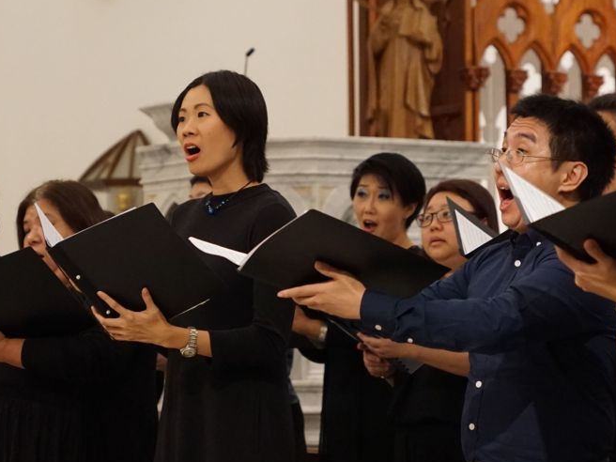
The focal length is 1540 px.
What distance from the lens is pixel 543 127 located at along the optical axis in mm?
3018

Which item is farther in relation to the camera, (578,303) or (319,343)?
(319,343)

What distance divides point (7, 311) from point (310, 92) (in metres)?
5.60

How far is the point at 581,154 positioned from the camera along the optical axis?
301cm

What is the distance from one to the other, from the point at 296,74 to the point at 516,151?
6.36 metres

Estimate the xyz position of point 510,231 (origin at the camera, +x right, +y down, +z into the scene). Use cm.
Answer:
(40, 0, 309)

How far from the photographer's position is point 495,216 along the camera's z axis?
4.55 meters

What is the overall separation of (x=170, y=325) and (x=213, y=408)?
0.22 meters

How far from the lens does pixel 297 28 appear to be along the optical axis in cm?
932

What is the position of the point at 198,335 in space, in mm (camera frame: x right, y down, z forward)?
(-233, 222, 3287)

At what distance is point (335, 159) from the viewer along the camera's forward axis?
6223 millimetres

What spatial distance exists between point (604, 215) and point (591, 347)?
0.58m

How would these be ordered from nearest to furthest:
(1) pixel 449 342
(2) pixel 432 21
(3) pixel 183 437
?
1. (1) pixel 449 342
2. (3) pixel 183 437
3. (2) pixel 432 21

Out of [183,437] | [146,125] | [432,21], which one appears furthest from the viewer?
[146,125]

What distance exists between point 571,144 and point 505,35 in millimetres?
5300

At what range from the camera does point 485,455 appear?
115 inches

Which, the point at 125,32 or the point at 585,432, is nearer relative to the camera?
the point at 585,432

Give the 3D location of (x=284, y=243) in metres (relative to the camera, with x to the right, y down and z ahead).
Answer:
(-0.04, 0.02, 2.82)

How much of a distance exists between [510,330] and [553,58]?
554 centimetres

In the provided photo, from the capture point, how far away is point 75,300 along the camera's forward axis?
12.3ft

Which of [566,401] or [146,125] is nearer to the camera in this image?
[566,401]

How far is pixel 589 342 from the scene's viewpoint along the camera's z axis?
9.76ft

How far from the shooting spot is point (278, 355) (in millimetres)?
3375
